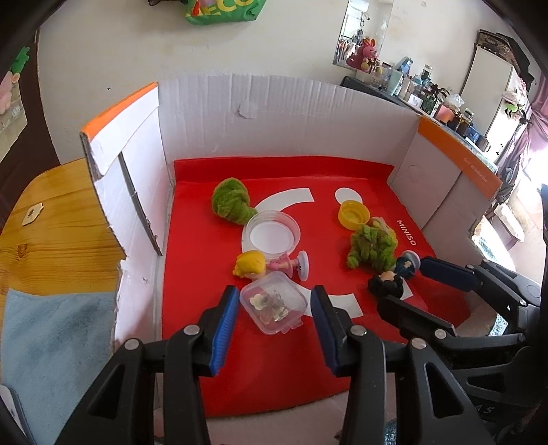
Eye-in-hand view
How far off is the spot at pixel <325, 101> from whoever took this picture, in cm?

16.3 cm

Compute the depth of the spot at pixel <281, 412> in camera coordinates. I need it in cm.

8.5 cm

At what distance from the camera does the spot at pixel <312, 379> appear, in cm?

10.2 cm

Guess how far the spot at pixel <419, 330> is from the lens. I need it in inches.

3.4 in

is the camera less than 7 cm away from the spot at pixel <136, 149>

No

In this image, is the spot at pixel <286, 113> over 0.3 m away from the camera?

No

